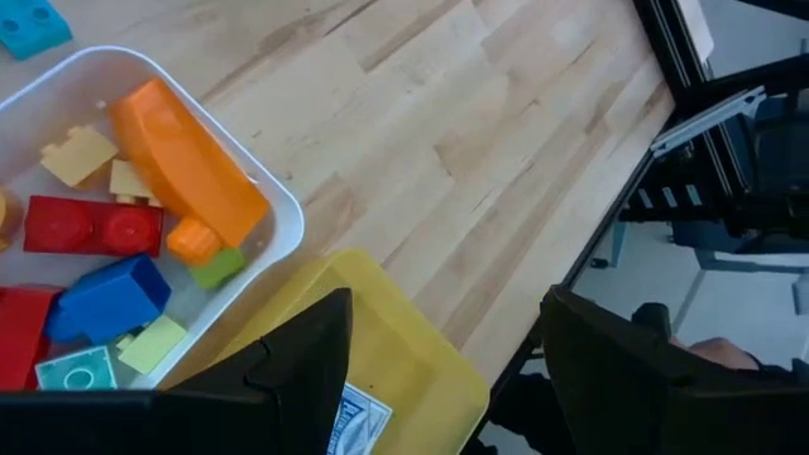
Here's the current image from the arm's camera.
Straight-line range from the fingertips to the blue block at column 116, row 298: 202 mm.
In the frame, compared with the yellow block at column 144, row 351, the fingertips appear higher.
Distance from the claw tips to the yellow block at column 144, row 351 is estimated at 213 mm.
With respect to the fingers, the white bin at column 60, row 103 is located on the left.
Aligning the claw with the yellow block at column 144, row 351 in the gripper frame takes 164 mm to the left and 91 mm down.
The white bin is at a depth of 203 mm.
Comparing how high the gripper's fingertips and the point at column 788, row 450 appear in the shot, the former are higher.
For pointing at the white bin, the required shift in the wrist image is up.
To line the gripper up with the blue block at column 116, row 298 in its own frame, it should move 169 mm to the left and 55 mm down.
